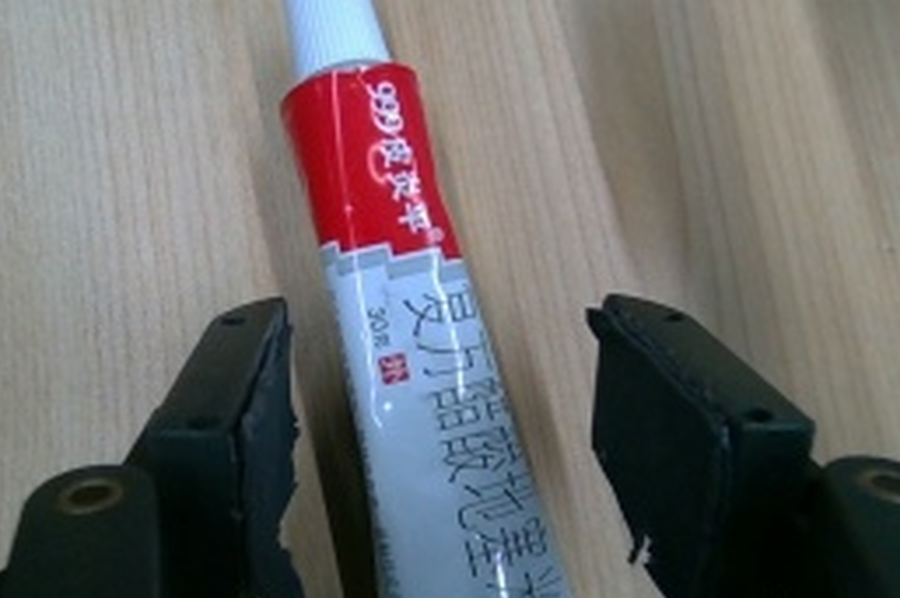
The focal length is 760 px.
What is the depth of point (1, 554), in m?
0.11
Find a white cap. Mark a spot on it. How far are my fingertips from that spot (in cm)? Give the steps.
Where the fingertips would meet: pixel (444, 345), depth ≈ 11.2 cm
White cap: pixel (330, 12), depth ≈ 11.1 cm
Ahead = object depth - fingertip depth = 11.1 - 11.2 = -0.1 cm
Right of the fingertips ≈ -1.7 cm
Down from the fingertips ≈ -4.9 cm
Straight-line distance = √(ahead² + right² + down²) = √((-0.1)² + (-1.7)² + (-4.9)²) = 5.2 cm
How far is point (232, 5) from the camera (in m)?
0.13
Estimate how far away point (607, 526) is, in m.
0.12
